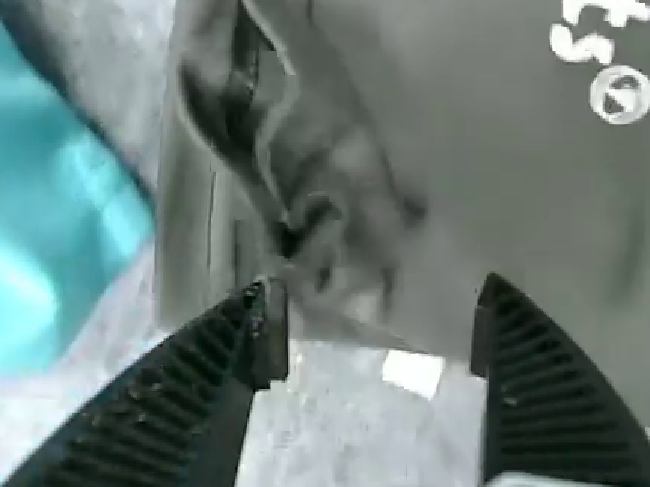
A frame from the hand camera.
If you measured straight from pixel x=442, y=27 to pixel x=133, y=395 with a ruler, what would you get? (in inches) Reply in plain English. From pixel x=442, y=27 to pixel x=133, y=395 it is 3.8 inches.
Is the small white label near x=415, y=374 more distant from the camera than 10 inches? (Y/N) N
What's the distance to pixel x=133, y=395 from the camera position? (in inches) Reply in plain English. Pixel x=133, y=395 appears at a camera distance of 3.9 inches.
